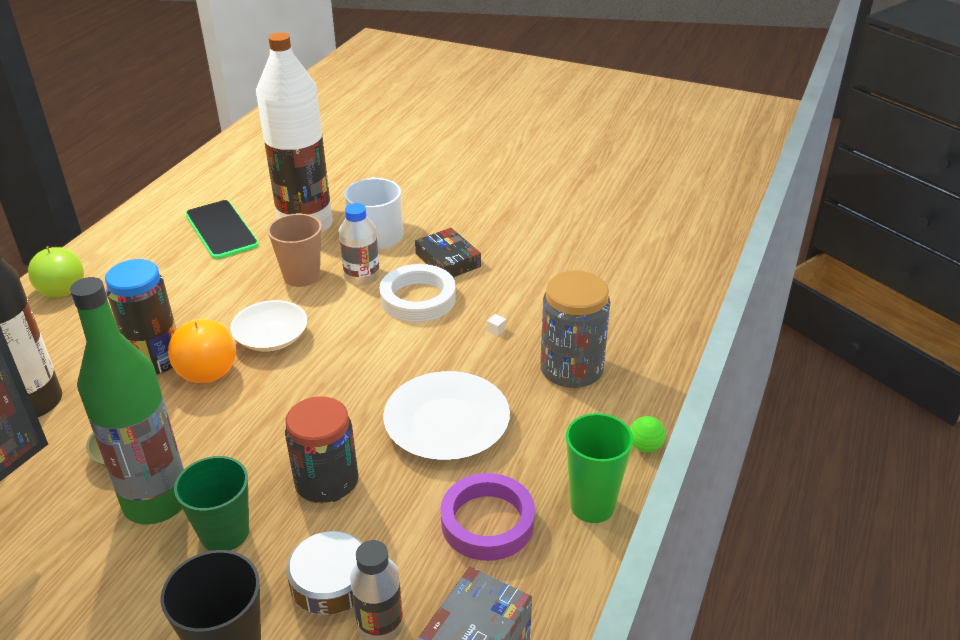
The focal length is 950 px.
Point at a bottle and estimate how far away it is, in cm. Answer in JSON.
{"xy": [126, 412], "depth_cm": 95.7}
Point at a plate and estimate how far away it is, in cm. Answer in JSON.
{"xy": [446, 415], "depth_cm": 118.6}
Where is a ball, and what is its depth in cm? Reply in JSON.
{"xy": [648, 434], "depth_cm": 111.3}
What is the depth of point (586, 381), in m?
1.219
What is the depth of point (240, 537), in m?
1.028
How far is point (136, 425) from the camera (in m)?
0.972
